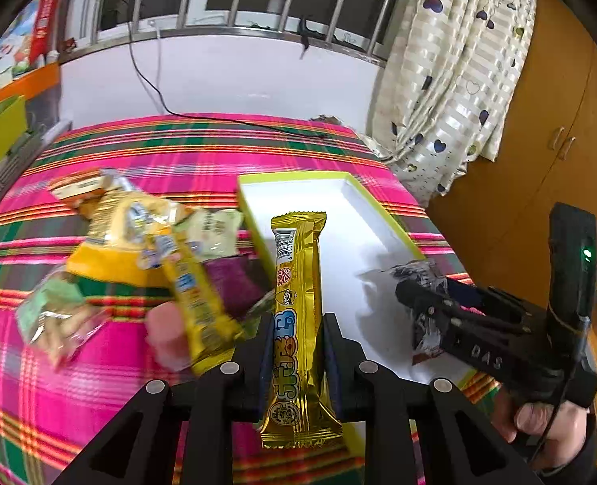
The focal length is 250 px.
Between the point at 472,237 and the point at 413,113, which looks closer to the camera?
the point at 413,113

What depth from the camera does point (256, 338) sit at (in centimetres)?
9.3

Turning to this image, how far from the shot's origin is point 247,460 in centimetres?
11.1

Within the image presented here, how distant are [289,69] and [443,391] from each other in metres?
0.76

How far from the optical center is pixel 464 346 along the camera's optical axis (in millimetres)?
102

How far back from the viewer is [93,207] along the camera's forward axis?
6.86 inches

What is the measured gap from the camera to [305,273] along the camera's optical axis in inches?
4.80

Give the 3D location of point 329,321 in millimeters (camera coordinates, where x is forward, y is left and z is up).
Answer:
(108, -14, -36)

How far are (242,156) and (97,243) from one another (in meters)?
0.26

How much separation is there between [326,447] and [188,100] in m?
0.79

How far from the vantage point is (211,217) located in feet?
0.74

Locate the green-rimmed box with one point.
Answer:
(253, 213)

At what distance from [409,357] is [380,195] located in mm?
260

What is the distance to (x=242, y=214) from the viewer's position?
9.92 inches

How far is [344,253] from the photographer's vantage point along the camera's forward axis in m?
0.26

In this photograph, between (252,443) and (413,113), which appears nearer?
(252,443)

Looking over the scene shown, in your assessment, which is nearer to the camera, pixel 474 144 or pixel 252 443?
pixel 252 443

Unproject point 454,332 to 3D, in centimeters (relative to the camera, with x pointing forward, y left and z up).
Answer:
(10.8, -8.5, -4.7)
